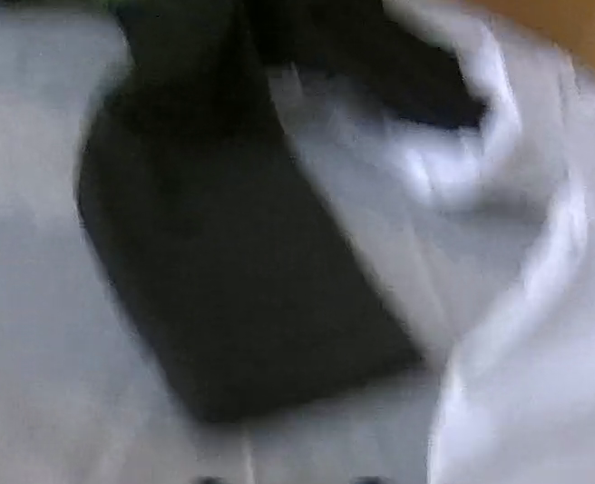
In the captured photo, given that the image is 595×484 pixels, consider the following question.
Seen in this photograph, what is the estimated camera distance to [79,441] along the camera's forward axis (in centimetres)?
16.9

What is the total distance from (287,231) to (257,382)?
0.069 m

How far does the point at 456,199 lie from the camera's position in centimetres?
32.7

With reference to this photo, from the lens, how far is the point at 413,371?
23.5 cm

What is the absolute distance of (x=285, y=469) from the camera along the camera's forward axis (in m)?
0.188

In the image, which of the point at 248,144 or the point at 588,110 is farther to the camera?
the point at 588,110

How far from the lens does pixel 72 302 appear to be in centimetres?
19.8

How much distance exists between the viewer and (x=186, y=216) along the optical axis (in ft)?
0.782

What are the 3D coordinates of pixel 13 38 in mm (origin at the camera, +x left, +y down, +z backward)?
(124, -93, -276)

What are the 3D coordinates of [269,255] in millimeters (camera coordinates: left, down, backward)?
(10, 5, -243)

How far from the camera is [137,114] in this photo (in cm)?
25.8

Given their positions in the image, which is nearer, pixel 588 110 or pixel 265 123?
pixel 265 123

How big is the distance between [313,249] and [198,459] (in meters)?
0.099

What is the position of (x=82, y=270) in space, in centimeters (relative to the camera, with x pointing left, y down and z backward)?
(6.7, 0.8, -20.7)

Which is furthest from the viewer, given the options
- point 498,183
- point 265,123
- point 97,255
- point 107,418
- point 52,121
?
point 498,183

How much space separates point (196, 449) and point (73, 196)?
9.9 centimetres

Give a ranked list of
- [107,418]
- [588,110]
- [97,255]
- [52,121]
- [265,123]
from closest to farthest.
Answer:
[107,418], [97,255], [52,121], [265,123], [588,110]

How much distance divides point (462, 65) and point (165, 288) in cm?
17.9

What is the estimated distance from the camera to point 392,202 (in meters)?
0.303

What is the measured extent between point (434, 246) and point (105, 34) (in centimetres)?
17.9

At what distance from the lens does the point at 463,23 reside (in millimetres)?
548

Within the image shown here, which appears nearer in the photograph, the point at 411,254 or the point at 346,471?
the point at 346,471

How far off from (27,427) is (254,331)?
79 millimetres
